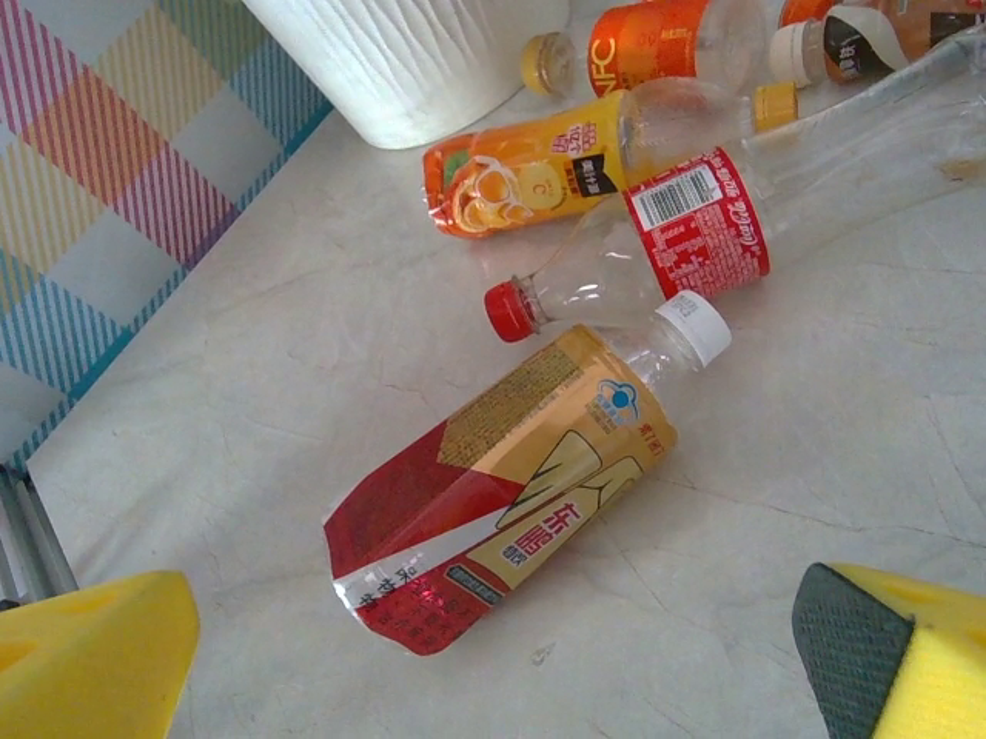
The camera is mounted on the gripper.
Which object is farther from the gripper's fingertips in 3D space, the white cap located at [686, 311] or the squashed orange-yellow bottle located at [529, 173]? The squashed orange-yellow bottle
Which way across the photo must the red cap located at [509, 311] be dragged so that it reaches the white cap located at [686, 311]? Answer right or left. Right
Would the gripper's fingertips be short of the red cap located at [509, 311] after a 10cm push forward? Yes
